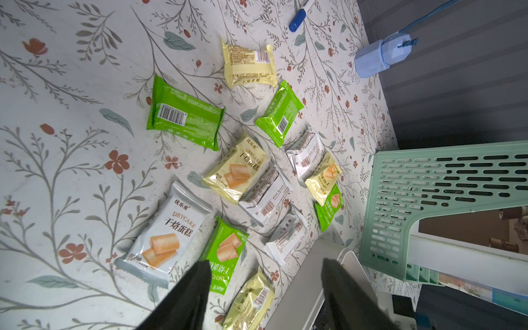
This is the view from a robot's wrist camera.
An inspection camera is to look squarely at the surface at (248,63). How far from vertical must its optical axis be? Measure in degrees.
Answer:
14
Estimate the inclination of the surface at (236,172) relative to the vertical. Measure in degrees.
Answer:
79
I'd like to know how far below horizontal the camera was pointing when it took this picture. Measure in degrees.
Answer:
54
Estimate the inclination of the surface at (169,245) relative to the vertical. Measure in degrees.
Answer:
88
